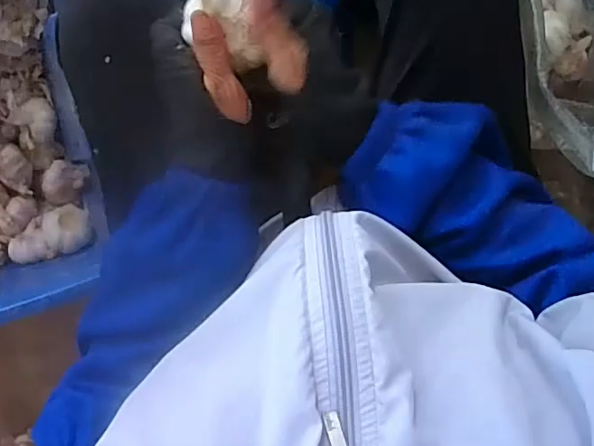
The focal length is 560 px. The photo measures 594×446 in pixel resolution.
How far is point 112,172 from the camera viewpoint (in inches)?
17.61

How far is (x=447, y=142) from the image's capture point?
1.110 feet

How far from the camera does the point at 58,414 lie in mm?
343

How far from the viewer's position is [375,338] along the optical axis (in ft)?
0.812

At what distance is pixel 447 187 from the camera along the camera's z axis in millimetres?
348

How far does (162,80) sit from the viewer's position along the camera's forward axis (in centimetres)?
33.2

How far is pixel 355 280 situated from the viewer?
0.868 feet

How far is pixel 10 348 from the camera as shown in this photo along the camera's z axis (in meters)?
1.019

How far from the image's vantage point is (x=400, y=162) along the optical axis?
341 millimetres

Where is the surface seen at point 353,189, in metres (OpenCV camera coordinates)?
(0.037, -0.021, 0.360)
